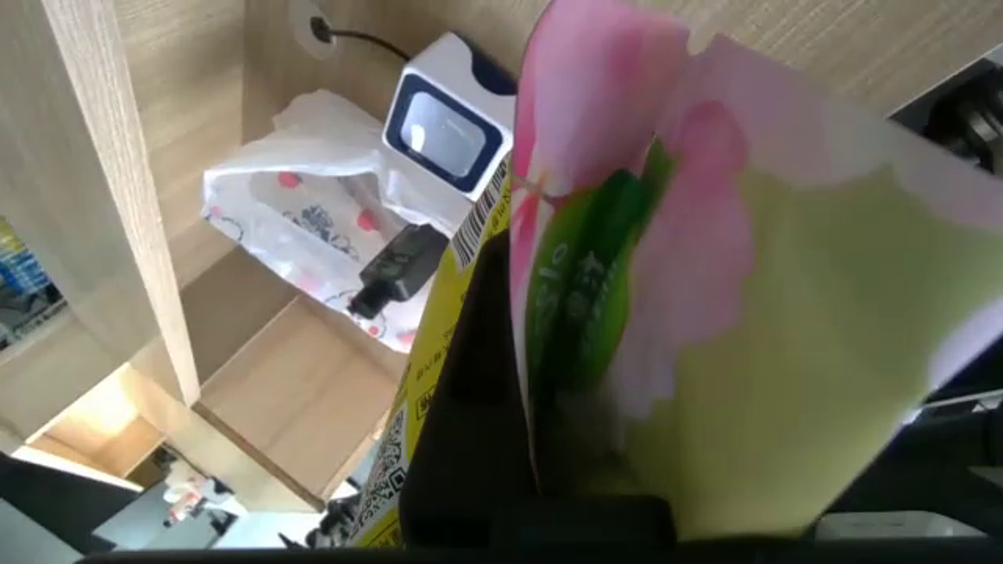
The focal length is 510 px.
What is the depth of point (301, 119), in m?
0.53
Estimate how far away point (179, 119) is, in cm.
54.1
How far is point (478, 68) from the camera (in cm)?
40.3
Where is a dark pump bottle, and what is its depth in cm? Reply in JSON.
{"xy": [395, 274], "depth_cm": 54.8}
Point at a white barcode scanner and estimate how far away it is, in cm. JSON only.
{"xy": [450, 119], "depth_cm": 39.8}
